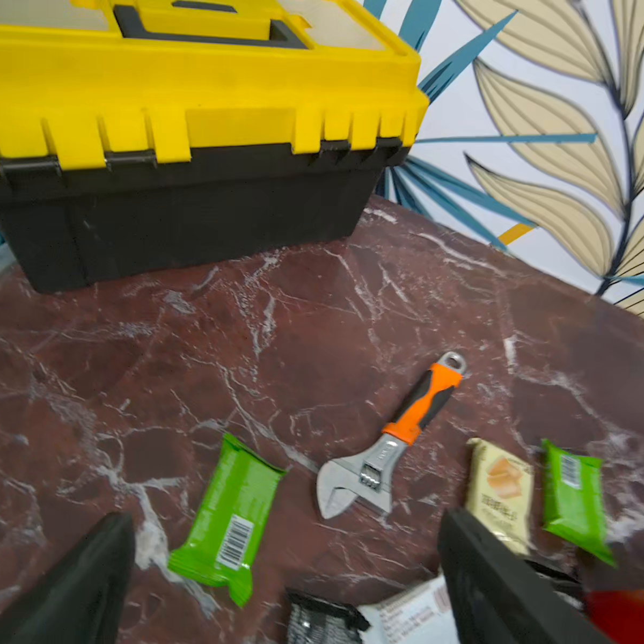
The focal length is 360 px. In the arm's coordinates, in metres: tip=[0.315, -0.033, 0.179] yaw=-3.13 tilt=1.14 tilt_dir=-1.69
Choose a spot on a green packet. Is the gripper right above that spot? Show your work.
Green packet: pixel (229, 525)
Spot straight below the gripper: (215, 576)
Offset right in the image ≈ 0.005 m
Offset up in the image ≈ 0.026 m
Image right, in the arm's axes = (cos(yaw), sin(yaw)) = (cos(-3.13), sin(-3.13)) = (-1.000, -0.012)
Image up, in the arm's axes = (-sin(yaw), cos(yaw)) = (0.012, -1.000)
Move = offset right · image right + offset up · image up = 0.005 · (-1.000, -0.012) + 0.026 · (0.012, -1.000) = (-0.005, -0.026) m
Target = tip + move = (0.315, -0.033) + (-0.005, -0.026) = (0.310, -0.059) m
Length of the move = √((-0.005)² + (-0.026)²) = 0.026 m
Lined up (within 0.02 m)? 0.026 ≥ 0.02, so no
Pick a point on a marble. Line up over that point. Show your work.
Marble: pixel (162, 362)
Spot straight below the gripper: (215, 576)
Offset right in the image ≈ -0.057 m
Offset up in the image ≈ 0.138 m
Image right, in the arm's axes = (cos(yaw), sin(yaw)) = (cos(-3.13), sin(-3.13)) = (-1.000, -0.012)
Image up, in the arm's axes = (-sin(yaw), cos(yaw)) = (0.012, -1.000)
Move = offset right · image right + offset up · image up = -0.057 · (-1.000, -0.012) + 0.138 · (0.012, -1.000) = (0.059, -0.137) m
Target = tip + move = (0.315, -0.033) + (0.059, -0.137) = (0.374, -0.170) m
Length of the move = √(0.059² + (-0.137)²) = 0.149 m
Lined up already (within 0.02 m)? 0.149 ≥ 0.02, so no
